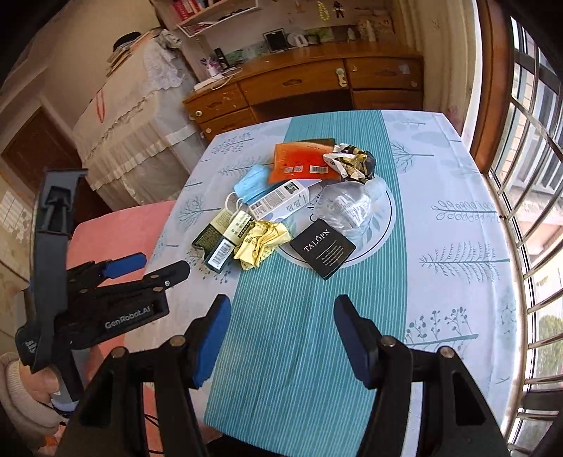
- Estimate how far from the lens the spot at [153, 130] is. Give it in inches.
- 37.1 in
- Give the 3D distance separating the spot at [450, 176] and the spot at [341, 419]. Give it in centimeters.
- 39.0 cm
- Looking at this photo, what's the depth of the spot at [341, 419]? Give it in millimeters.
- 171 mm
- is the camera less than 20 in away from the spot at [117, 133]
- no
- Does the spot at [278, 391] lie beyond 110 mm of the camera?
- yes
